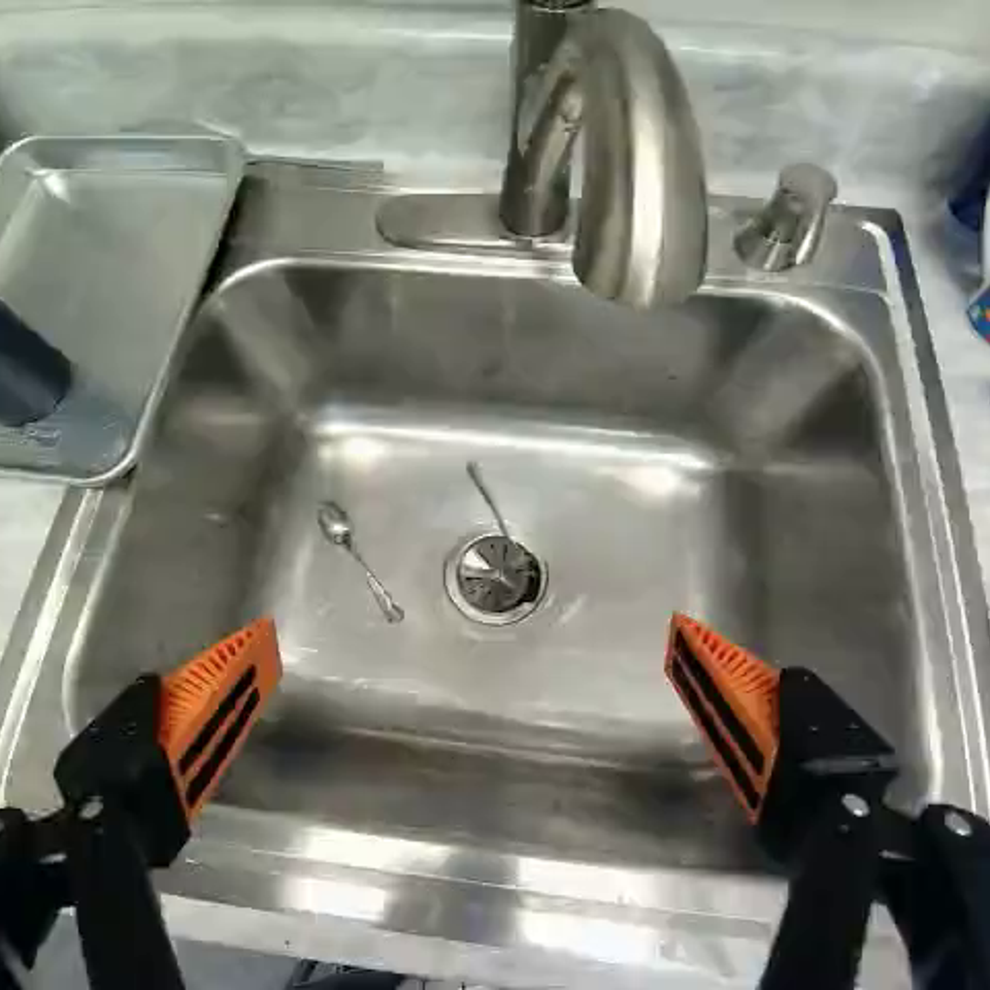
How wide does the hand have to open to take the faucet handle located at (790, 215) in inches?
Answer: 1.8
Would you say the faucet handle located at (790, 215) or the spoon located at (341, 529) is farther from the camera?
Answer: spoon
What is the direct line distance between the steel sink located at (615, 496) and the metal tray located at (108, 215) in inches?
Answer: 21.9
